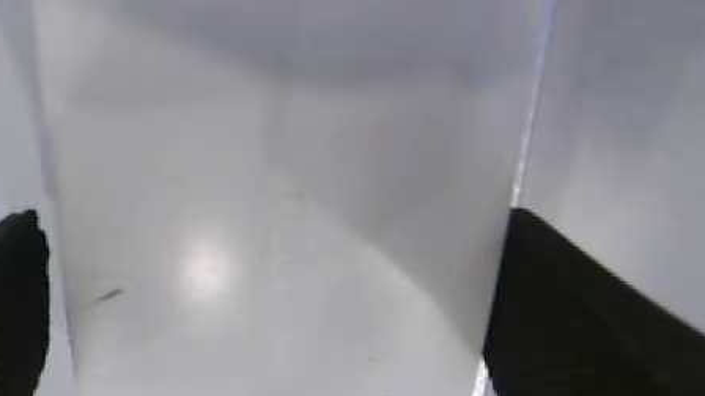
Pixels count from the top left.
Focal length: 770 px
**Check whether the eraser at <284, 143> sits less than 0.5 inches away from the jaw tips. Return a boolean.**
False

